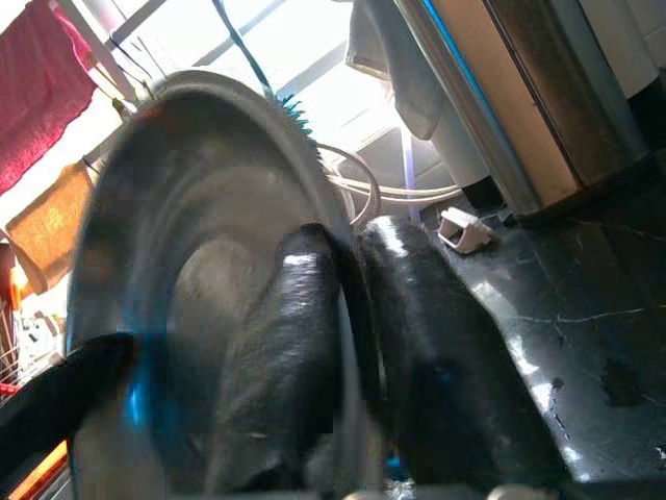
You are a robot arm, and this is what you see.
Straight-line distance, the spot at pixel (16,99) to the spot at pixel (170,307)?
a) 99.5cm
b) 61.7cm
b)
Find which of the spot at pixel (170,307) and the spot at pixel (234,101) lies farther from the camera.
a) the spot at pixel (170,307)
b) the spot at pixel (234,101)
a)
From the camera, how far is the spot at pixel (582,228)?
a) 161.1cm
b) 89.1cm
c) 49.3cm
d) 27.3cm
d)
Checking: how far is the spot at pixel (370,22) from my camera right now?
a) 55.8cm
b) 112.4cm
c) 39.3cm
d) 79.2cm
c)
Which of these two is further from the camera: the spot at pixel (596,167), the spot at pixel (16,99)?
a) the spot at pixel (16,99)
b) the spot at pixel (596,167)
a)
